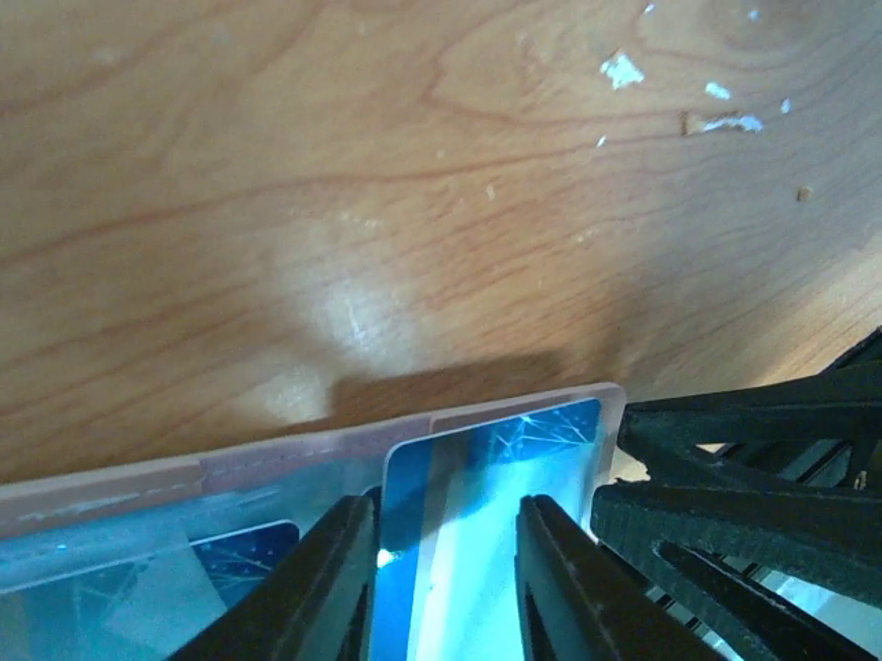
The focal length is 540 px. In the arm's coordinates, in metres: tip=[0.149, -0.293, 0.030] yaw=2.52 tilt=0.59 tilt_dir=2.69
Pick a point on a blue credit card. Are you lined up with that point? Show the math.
Blue credit card: pixel (455, 488)
Where the gripper would land: (420, 504)
Offset right in the image ≈ 0.008 m
Offset up in the image ≈ 0.001 m
Image right, in the arm's axes = (cos(yaw), sin(yaw)) = (cos(2.52), sin(2.52)) = (-0.813, 0.582)
Image up, in the arm's axes = (-sin(yaw), cos(yaw)) = (-0.582, -0.813)
Move = offset right × image right + offset up × image up = 0.008 × (-0.813, 0.582) + 0.001 × (-0.582, -0.813) = (-0.007, 0.004) m
Goal = tip + move = (0.149, -0.293) + (-0.007, 0.004) = (0.142, -0.289) m
Distance to move = √((-0.007)² + 0.004²) = 0.008 m
Lined up (within 0.02 m)? 0.008 < 0.02, so yes
